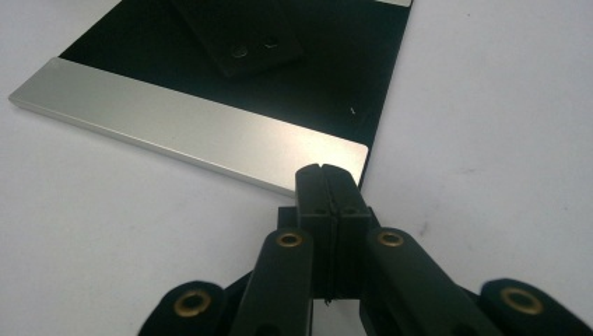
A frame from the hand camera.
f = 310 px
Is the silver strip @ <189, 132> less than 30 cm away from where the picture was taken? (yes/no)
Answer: yes
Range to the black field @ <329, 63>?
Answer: 15.0 cm
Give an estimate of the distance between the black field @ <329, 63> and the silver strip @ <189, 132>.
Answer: 7.4 cm
